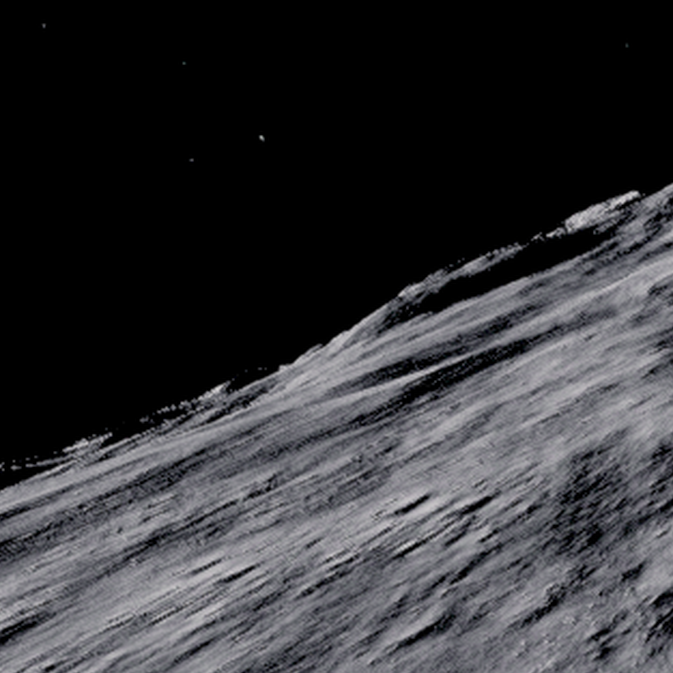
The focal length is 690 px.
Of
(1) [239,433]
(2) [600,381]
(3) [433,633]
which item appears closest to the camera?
(3) [433,633]

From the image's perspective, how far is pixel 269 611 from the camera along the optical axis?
18012mm

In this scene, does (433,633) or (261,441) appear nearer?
(433,633)

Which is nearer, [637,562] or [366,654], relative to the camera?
[637,562]

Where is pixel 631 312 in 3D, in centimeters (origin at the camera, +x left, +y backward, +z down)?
(-1952, -4321, -149)

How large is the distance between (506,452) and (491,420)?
5.50 m

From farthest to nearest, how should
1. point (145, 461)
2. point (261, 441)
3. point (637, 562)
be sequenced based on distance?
point (145, 461)
point (261, 441)
point (637, 562)

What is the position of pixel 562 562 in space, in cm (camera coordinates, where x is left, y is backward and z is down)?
(-433, -1321, 419)

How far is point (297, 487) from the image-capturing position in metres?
31.8

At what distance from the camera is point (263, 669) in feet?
48.3

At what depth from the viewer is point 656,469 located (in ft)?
50.8

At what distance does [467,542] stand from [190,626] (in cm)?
775

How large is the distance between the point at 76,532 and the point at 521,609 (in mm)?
36948

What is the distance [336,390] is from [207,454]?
83.4ft

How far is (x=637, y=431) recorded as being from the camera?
1875 cm

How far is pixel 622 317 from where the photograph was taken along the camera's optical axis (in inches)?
1692

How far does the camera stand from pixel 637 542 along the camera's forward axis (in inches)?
493

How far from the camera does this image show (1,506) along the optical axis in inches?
2913

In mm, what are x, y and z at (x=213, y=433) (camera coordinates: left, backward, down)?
(11221, -72067, 8906)

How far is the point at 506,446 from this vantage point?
2320 cm

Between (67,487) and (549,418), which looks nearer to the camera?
(549,418)

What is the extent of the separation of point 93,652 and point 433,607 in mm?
11390

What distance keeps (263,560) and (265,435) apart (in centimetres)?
2886
